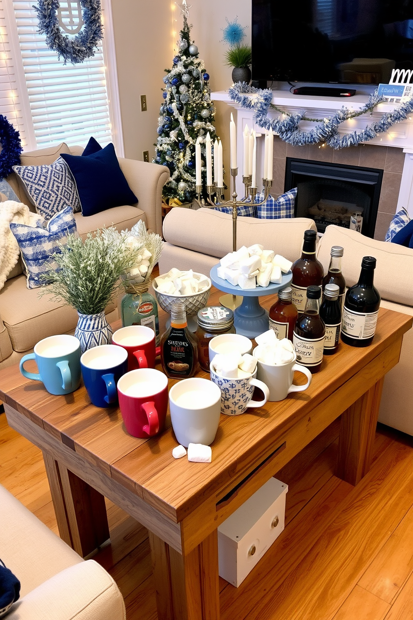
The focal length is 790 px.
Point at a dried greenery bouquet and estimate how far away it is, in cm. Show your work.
Location: (91, 270)
Opposite edges: (56, 299), (125, 238)
Apparent size = sqrt((125 - 56)**2 + (299 - 238)**2) = 92 px
Real size ~ 23.6 cm
Distance from the camera = focal length * real size / apparent size = 790 * 23.6 / 92 = 202.7 cm
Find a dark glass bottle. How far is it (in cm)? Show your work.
Location: (361, 307)
Opposite edges: (354, 346), (369, 256)
Apparent size = sqrt((369 - 354)**2 + (346 - 256)**2) = 91 px
Real size ~ 25.2 cm
Distance from the camera = focal length * real size / apparent size = 790 * 25.2 / 91 = 218.8 cm
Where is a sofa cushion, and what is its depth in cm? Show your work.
Location: (220, 232)
Opposite edges: (163, 228), (316, 229)
Apparent size = sqrt((316 - 163)**2 + (229 - 228)**2) = 153 px
Real size ~ 53.9 cm
Distance from the camera = focal length * real size / apparent size = 790 * 53.9 / 153 = 278.3 cm
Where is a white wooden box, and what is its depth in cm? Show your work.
Location: (251, 531)
Opposite edges: (223, 577), (281, 481)
Apparent size = sqrt((281 - 223)**2 + (577 - 481)**2) = 112 px
Real size ~ 32.5 cm
Distance from the camera = focal length * real size / apparent size = 790 * 32.5 / 112 = 229.2 cm
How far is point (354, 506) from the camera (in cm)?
259.0
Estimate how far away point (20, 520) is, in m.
1.973
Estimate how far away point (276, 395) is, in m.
2.009
